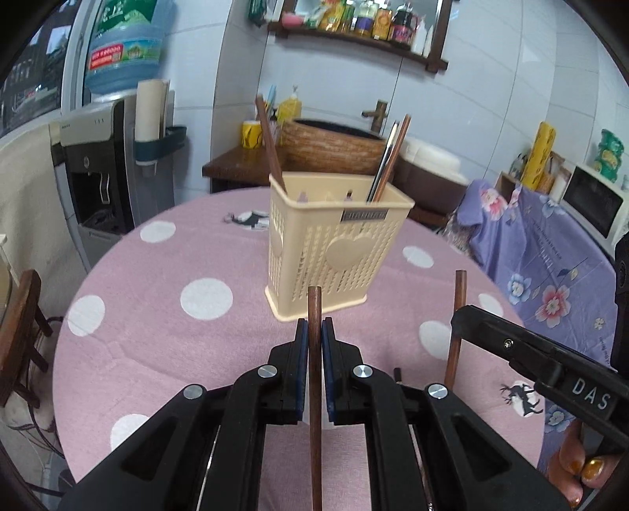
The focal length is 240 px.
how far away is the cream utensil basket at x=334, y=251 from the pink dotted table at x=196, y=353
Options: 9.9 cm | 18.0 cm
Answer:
18.0 cm
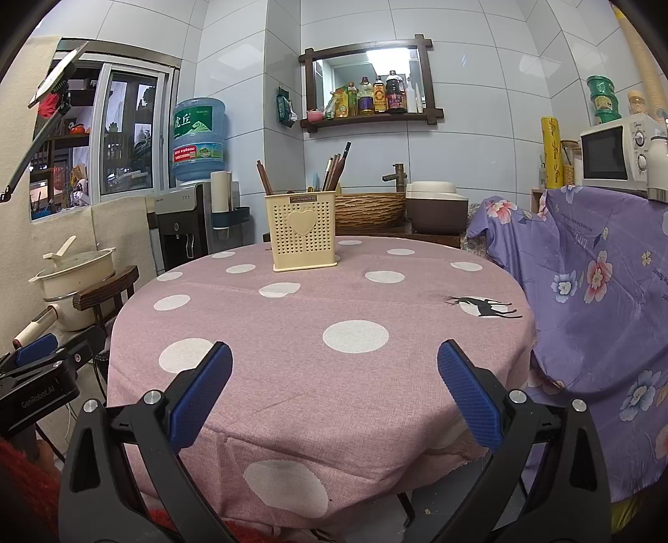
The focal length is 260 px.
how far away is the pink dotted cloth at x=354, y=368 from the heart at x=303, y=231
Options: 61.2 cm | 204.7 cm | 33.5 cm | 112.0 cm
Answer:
33.5 cm
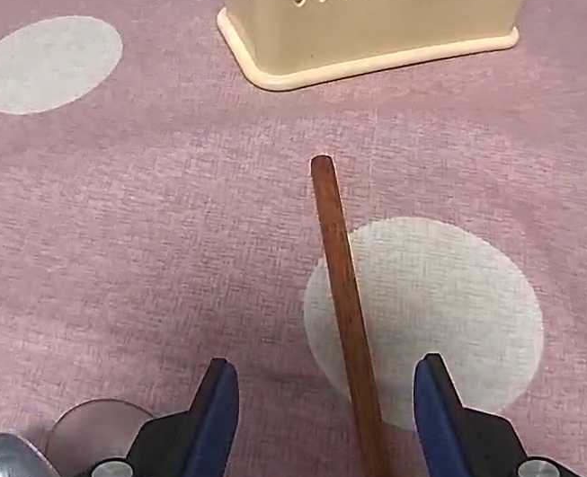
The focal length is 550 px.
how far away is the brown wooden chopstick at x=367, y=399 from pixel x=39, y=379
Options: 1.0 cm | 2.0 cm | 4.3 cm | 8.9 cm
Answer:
8.9 cm
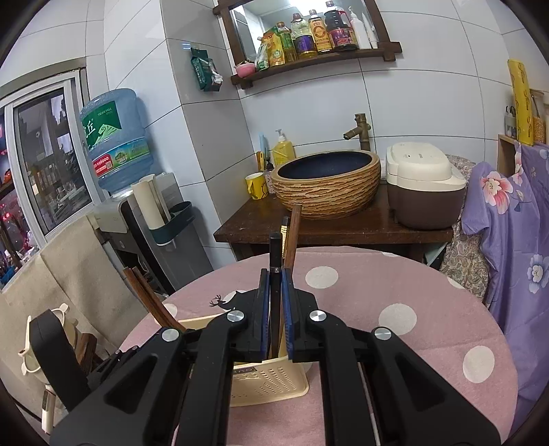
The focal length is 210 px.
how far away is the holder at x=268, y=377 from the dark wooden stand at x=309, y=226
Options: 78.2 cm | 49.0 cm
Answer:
49.0 cm
